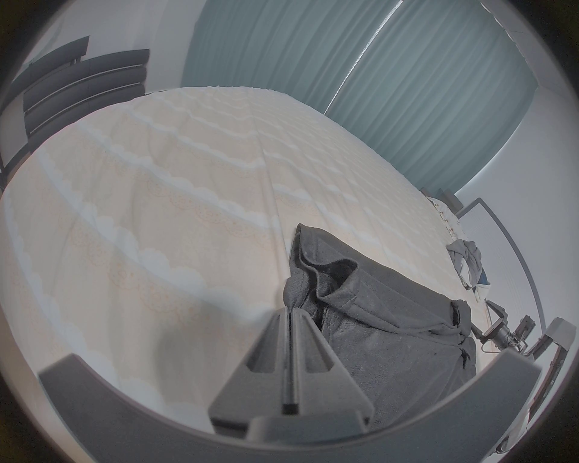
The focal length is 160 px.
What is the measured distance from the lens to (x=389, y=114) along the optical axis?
1022mm

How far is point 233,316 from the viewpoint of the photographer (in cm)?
8.9

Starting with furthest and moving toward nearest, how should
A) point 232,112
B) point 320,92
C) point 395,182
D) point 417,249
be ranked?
point 320,92
point 395,182
point 417,249
point 232,112

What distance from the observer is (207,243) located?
10.8 centimetres

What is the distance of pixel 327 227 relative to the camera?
0.18m

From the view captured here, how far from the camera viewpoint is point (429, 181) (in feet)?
4.25

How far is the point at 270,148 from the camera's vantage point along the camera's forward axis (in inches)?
9.25

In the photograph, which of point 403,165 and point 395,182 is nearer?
point 395,182

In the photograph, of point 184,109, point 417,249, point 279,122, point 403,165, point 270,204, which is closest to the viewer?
point 270,204

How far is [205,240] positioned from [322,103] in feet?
5.14

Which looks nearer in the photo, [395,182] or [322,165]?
[322,165]

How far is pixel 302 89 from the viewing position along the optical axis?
3.511ft

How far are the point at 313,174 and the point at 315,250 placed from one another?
155 millimetres

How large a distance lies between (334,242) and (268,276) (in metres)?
0.08

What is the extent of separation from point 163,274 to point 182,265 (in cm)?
1.4

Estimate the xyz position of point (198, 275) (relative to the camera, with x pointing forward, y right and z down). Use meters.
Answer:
(0.093, -0.059, 0.029)

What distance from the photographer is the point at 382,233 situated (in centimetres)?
25.1

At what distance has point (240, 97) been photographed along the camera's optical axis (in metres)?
0.37

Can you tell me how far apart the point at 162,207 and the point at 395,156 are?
5.870ft

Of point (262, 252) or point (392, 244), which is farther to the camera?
point (392, 244)

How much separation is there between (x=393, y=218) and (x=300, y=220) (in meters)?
0.28

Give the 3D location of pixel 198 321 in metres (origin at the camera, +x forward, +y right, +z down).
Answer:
(0.078, -0.054, 0.054)

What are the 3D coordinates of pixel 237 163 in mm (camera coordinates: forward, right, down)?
(175, -61, -83)
